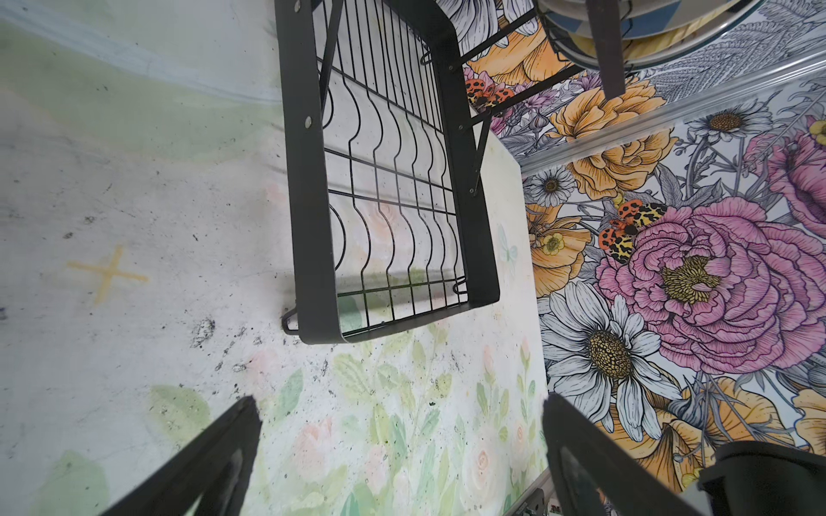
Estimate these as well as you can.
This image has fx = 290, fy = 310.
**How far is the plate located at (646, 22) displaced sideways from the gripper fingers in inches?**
Right 7.9 in.

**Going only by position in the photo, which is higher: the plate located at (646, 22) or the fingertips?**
The plate located at (646, 22).

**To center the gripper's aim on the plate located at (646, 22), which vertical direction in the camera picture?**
Up.

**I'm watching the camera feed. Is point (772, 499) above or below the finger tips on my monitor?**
Below.

